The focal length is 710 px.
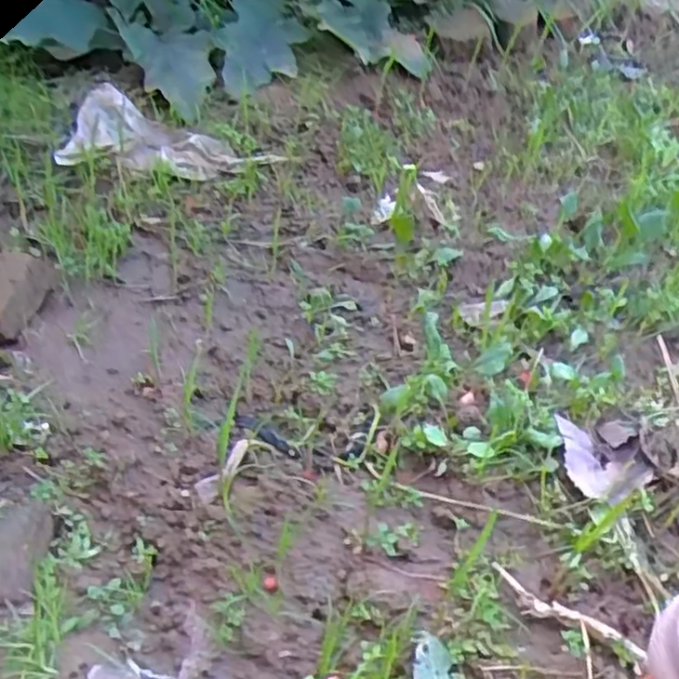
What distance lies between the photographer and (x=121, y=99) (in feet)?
3.35

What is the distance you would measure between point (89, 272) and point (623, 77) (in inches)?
41.35

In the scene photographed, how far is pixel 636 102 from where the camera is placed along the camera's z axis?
46.73 inches

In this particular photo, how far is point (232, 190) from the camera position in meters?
0.98

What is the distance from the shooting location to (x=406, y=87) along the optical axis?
1.23 meters

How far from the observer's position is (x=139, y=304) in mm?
838

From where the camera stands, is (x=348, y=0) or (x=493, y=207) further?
(x=348, y=0)

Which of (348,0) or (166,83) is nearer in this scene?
(166,83)

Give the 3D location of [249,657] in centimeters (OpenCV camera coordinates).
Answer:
(-6.7, 23.7, 53.3)

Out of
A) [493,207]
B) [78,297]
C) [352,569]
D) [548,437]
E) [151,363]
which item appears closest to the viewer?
[352,569]

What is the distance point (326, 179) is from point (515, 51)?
501 mm

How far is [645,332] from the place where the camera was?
809 millimetres

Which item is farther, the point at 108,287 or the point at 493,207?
the point at 493,207

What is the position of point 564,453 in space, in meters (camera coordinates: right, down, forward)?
(0.209, 0.106, 0.665)

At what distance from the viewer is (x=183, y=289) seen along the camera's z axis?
2.804ft

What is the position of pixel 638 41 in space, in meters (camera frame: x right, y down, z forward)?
(0.589, -0.587, 1.408)

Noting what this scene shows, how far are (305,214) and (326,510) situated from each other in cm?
46.9

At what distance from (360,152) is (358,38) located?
0.28 metres

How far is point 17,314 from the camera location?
792 mm

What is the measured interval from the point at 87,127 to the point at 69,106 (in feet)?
0.16

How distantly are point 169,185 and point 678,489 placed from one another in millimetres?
715

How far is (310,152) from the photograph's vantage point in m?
1.06

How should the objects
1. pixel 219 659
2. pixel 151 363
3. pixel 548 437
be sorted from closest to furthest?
pixel 219 659, pixel 548 437, pixel 151 363
